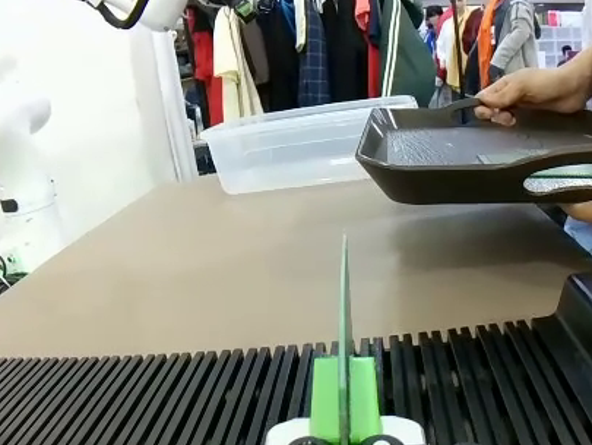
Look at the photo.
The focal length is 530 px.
**Question:** How far from the camera would you say the spot at (100, 82) is?
**Answer:** The camera is 1.91 metres from the spot at (100, 82).

**Question:** Does the camera see the spot at (510, 234) from a shorter distance than the spot at (162, 142)? Return a boolean.
**Answer:** true

**Question:** how much further back is the spot at (336, 85) compared to the spot at (15, 366)
**Answer:** Looks like 1.60 metres.

**Question:** Could you estimate how far the spot at (143, 245) is from the camera?
**Answer:** Its depth is about 0.61 metres.

**Question:** For this image, determine the depth of the spot at (84, 139).
**Answer:** Its depth is about 1.96 metres.

**Question:** Report the point-to-point distance between the spot at (143, 245) and the spot at (510, 234).
**Answer:** Around 0.41 metres.

**Question:** dist the spot at (84, 139) to the spot at (336, 85)?
**Answer:** ~1.00 metres

**Question:** Between the spot at (100, 82) and the spot at (162, 142), what's the distance?
**Answer:** That's roughly 0.36 metres.

